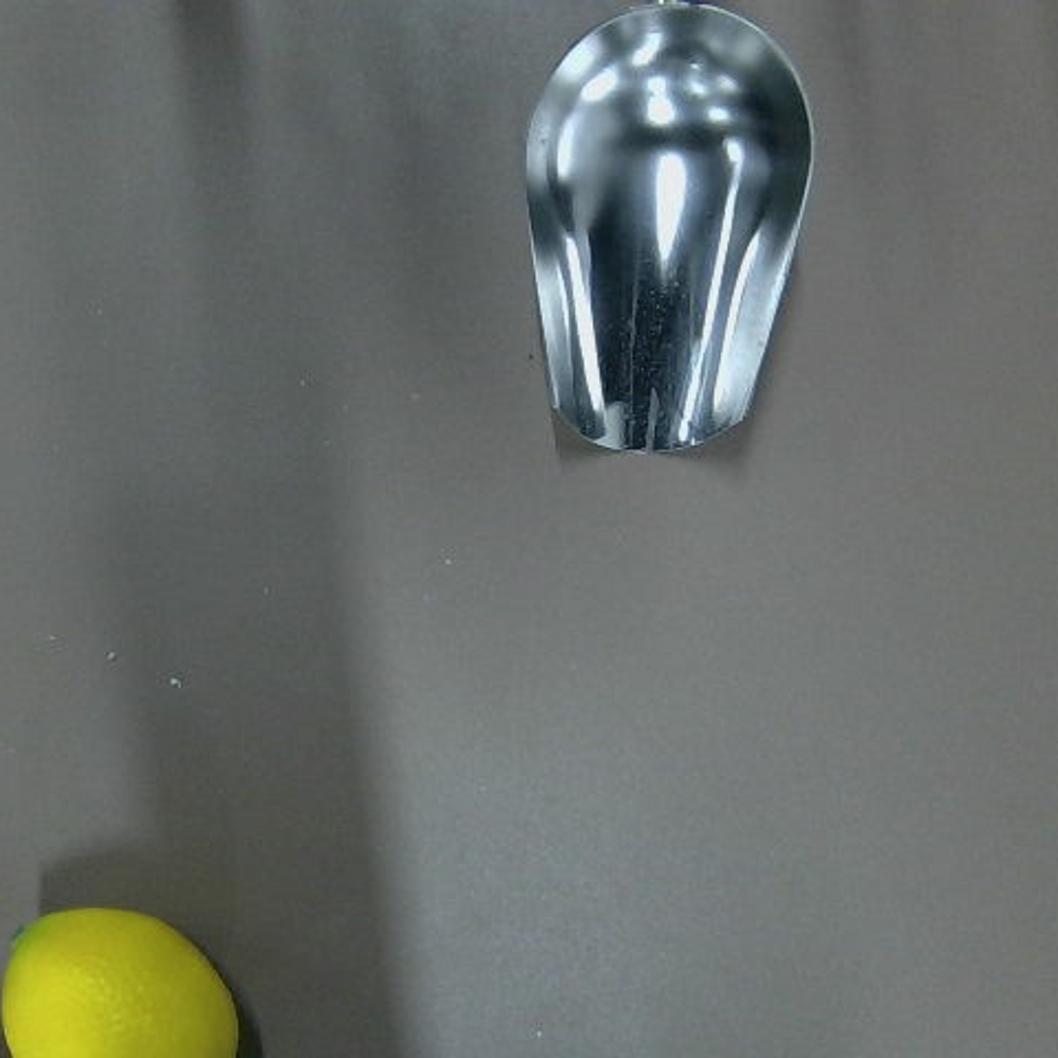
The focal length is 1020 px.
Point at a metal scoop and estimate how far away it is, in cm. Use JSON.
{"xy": [673, 122], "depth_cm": 35.2}
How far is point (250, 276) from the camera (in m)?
0.387
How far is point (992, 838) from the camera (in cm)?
37.7
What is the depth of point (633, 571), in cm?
38.2
